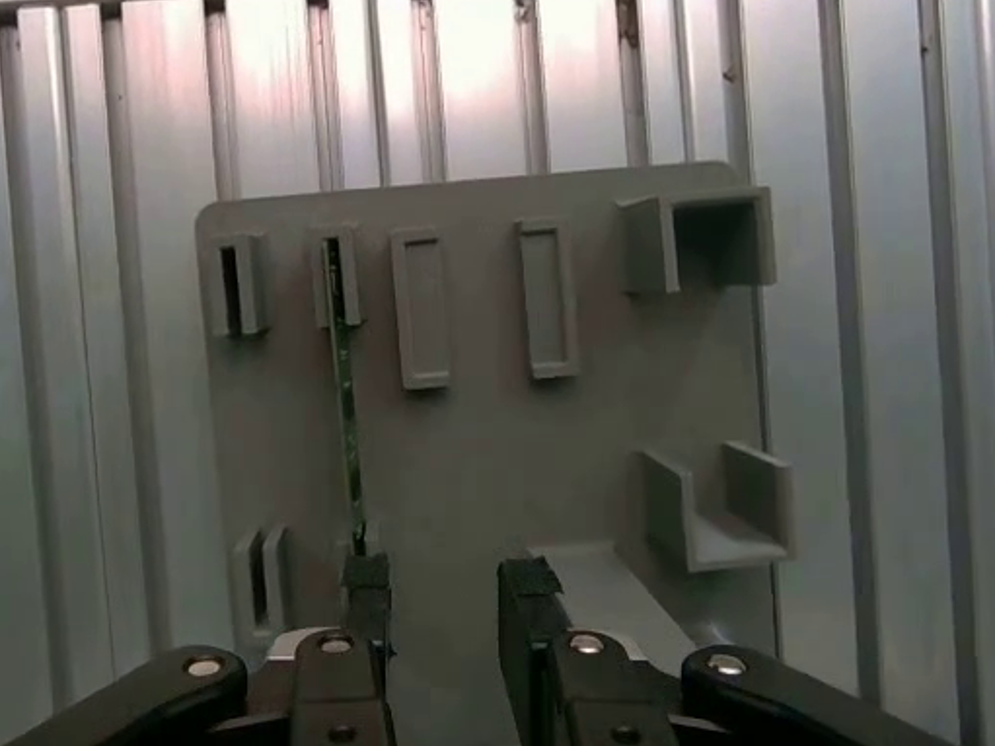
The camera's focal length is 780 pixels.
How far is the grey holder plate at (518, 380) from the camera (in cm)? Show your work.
Physical size ≈ 20.6 cm
Edges: (220, 486), (759, 441)
Apparent size = sqrt((759 - 220)^2 + (486 - 441)^2) = 541 px
Distance from the camera = focal length * physical size / apparent size = 780 * 20.6 / 541 = 29.7 cm
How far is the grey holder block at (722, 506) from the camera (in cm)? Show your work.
Physical size ≈ 5.1 cm
Edges: (645, 515), (792, 498)
Apparent size = sqrt((792 - 645)^2 + (515 - 498)^2) = 148 px
Distance from the camera = focal length * physical size / apparent size = 780 * 5.1 / 148 = 26.9 cm
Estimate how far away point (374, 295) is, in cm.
28.8
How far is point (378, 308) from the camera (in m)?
0.29
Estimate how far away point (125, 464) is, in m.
0.30
